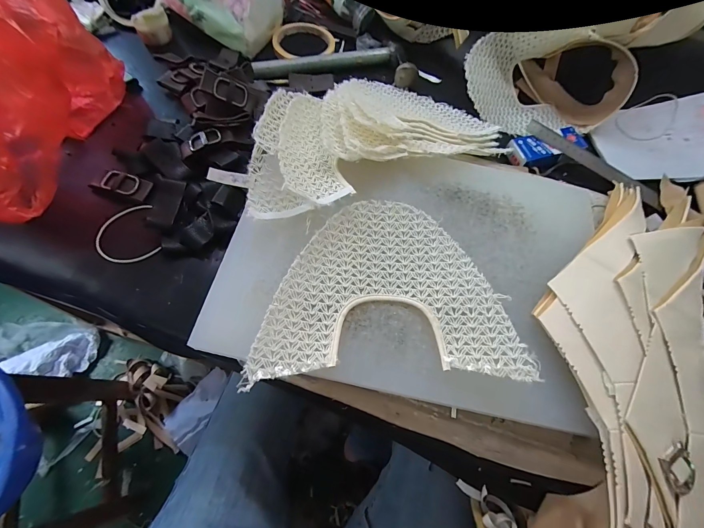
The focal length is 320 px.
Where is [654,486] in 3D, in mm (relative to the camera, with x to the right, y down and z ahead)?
(216, 159, 227)

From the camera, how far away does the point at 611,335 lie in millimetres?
262

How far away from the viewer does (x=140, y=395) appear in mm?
864

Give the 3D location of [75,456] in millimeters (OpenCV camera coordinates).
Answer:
(-719, 500, 826)

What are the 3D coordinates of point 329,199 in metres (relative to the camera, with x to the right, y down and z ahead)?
(-0.020, -0.058, 0.283)

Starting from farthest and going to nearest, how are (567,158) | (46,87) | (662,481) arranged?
(567,158) → (46,87) → (662,481)

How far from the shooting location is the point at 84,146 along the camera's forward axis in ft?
1.24

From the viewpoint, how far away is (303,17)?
0.51 meters

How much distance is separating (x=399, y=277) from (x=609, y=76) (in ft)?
1.61

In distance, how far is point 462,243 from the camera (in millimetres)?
315

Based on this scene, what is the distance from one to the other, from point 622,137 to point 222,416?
67.5 centimetres

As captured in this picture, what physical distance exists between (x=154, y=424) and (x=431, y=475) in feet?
2.71

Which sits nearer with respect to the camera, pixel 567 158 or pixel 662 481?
pixel 662 481

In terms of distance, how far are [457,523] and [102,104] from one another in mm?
630

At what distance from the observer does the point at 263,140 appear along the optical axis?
1.009 ft

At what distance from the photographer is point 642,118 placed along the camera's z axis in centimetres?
48.4

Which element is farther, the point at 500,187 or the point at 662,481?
the point at 500,187

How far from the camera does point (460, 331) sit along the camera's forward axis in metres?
0.27

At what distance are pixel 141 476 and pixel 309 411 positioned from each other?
18.05 inches

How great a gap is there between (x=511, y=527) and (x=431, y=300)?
236mm

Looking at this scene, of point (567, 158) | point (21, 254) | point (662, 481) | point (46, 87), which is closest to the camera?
point (662, 481)

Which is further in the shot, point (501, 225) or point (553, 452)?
point (501, 225)

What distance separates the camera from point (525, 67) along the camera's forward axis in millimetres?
494
